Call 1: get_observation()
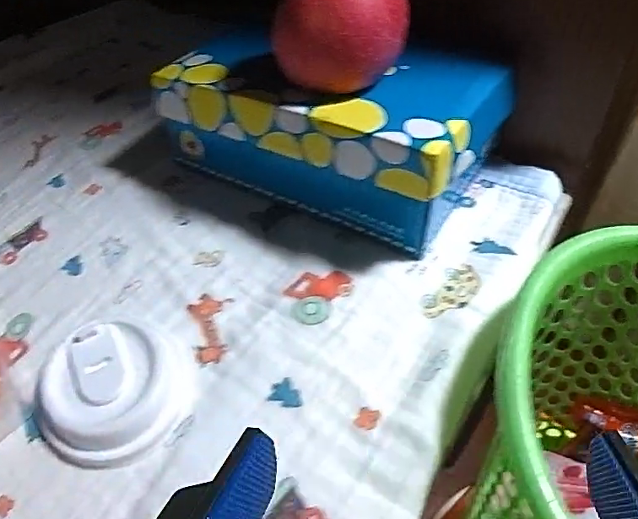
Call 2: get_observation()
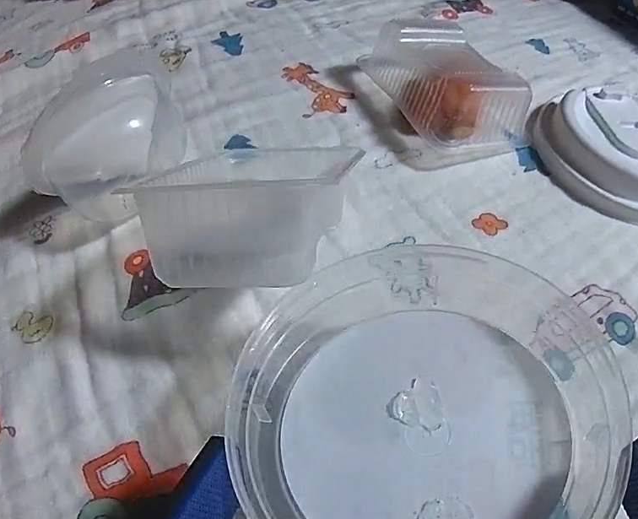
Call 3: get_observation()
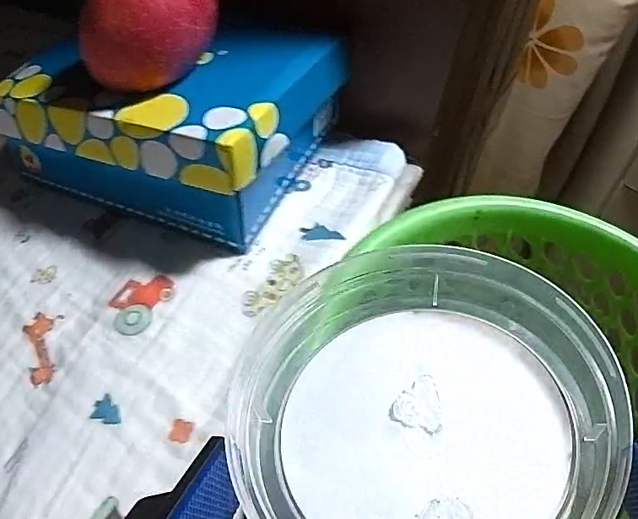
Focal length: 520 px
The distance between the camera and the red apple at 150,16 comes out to 250 mm.
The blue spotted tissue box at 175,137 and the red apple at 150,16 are 70 mm apart.
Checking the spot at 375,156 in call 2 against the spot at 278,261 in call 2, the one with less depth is the spot at 278,261 in call 2.
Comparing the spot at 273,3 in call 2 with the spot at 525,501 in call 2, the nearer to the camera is the spot at 525,501 in call 2.
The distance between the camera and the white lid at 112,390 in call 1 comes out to 248 mm.
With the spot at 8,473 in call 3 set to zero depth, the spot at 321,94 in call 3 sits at 112 mm.
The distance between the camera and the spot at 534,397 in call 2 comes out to 122 mm.
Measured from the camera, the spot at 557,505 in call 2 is 108 mm away.
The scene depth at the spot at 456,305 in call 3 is 127 mm.
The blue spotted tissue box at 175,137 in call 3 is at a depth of 261 mm.
